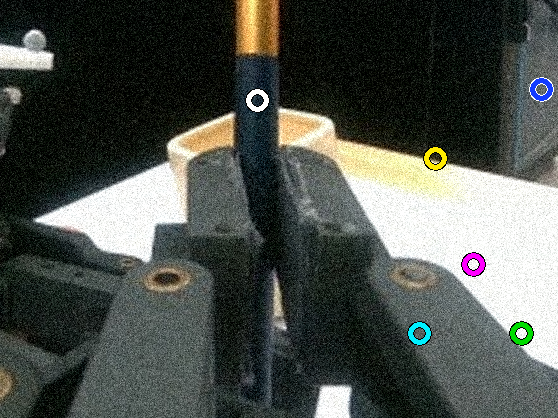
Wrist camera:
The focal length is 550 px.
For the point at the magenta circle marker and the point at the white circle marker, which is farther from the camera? the point at the magenta circle marker
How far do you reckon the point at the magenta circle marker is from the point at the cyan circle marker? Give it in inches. approx. 13in
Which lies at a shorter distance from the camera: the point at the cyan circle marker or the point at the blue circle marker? the point at the cyan circle marker
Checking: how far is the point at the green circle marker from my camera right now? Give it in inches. approx. 12in
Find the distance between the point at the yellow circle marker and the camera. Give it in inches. approx. 62in
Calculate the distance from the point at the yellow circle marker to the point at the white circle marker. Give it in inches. approx. 60in
